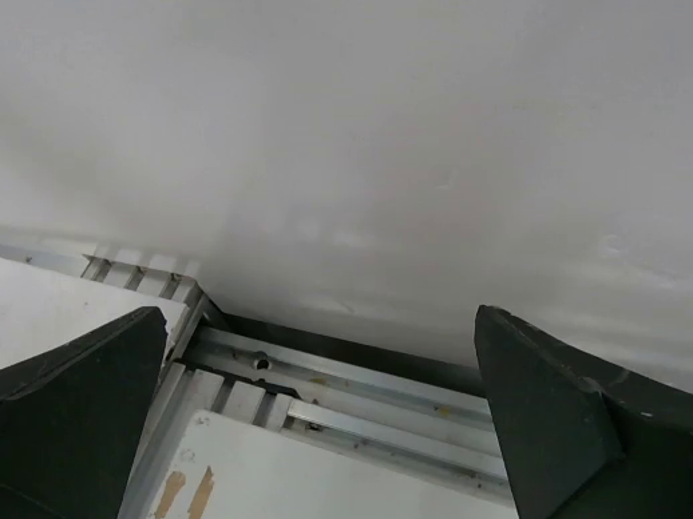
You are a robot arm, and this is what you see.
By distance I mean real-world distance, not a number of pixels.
From the point at (594, 424) to the point at (351, 250) it is 7.5 inches.
Of the two, the point at (150, 467) and the point at (594, 424), the one nearest the camera is the point at (594, 424).
The point at (286, 474) lies at roughly 11.0 inches from the camera.
From where the picture was taken, the point at (351, 250) is about 10.5 inches away.
